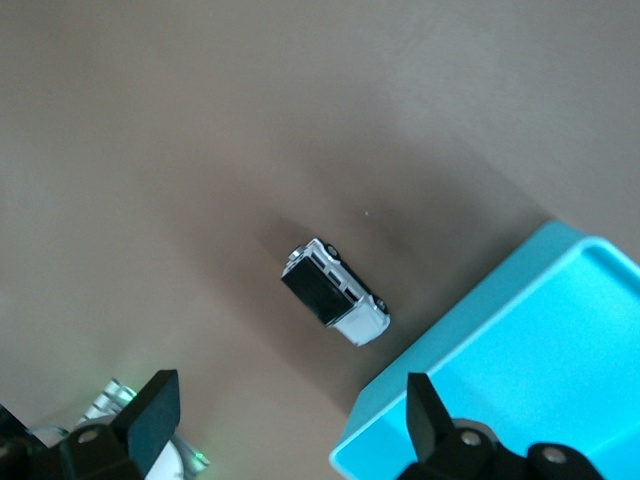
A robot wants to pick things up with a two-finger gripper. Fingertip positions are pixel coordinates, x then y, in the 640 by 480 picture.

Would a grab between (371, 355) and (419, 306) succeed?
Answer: No

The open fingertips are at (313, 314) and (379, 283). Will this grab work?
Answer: Yes

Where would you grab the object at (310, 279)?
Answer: [[315, 318], [365, 271]]

